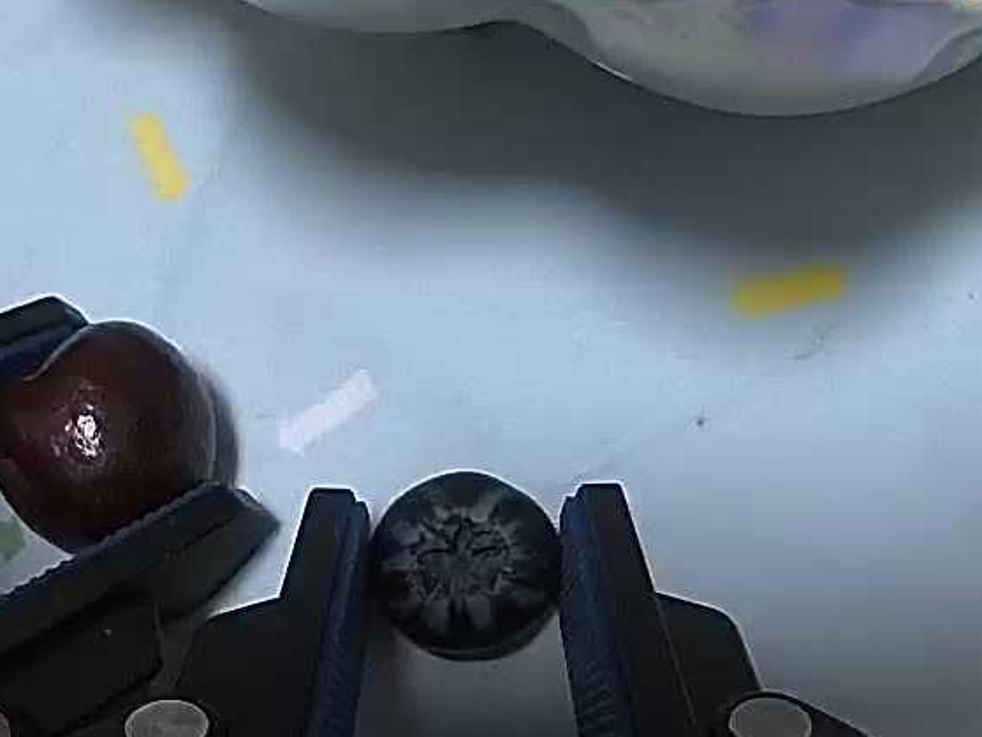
the dark purple round grape @ (460, 553) span across: 2cm
the dark red round cherry @ (108, 426) distance from the dark purple round grape @ (460, 553): 4cm
